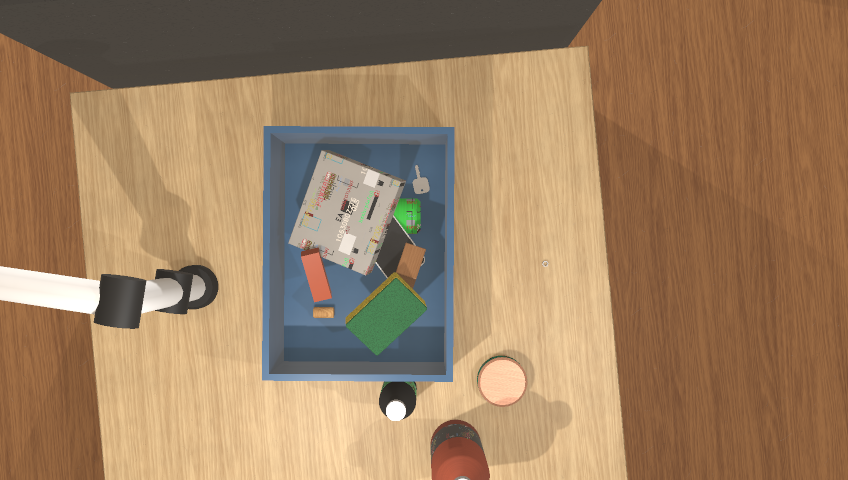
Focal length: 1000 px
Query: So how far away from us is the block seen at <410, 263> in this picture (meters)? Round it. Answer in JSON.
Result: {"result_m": 1.6}
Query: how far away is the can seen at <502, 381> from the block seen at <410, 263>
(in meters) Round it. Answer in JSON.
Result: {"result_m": 0.3}
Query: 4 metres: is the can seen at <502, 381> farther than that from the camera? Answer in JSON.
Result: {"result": false}
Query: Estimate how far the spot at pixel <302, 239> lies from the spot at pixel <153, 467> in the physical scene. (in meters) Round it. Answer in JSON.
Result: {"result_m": 0.5}
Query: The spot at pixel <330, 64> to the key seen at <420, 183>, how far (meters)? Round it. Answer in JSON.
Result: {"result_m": 0.4}
